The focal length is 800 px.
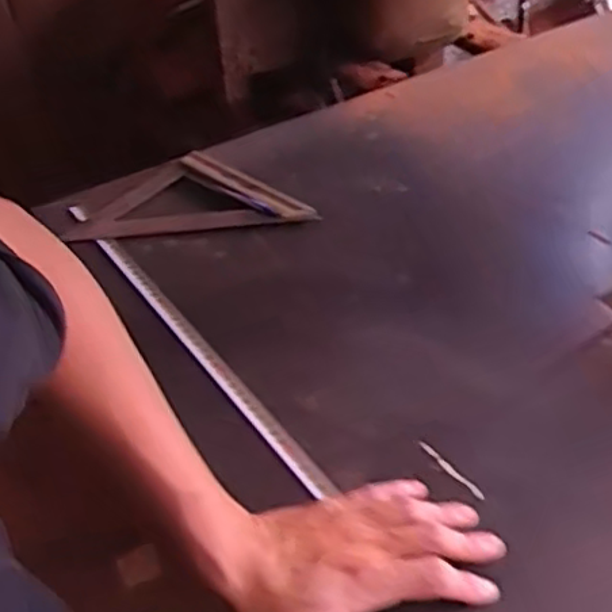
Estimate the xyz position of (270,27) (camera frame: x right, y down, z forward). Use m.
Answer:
(-0.049, -0.382, 1.090)

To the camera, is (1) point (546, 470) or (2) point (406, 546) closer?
(2) point (406, 546)

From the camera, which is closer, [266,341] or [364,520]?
[364,520]

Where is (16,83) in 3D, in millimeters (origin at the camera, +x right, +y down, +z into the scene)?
(-520, -401, 1415)

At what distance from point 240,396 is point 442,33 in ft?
2.423

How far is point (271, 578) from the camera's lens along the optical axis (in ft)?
1.592

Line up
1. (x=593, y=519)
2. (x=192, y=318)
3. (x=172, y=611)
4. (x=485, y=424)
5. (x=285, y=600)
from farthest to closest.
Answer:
(x=172, y=611) > (x=192, y=318) > (x=485, y=424) > (x=593, y=519) > (x=285, y=600)

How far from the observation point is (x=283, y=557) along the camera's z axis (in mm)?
497

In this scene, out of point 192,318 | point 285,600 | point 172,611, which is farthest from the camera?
point 172,611

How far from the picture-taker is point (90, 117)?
144.9 centimetres

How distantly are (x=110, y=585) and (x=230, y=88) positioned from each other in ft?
2.962

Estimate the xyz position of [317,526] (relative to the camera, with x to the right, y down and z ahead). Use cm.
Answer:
(0.7, 13.8, 51.1)

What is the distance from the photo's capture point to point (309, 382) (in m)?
0.633

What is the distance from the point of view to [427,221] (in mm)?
775

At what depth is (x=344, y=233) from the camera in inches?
30.26

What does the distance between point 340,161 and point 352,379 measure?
30.1 cm

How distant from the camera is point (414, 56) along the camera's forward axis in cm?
117.7

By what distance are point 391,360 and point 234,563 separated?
8.93 inches

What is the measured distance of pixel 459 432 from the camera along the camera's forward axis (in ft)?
1.982

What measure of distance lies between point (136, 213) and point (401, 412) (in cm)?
35.7

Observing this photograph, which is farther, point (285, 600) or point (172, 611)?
point (172, 611)

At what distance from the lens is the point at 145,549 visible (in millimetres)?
1436

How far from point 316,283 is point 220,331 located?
0.317ft
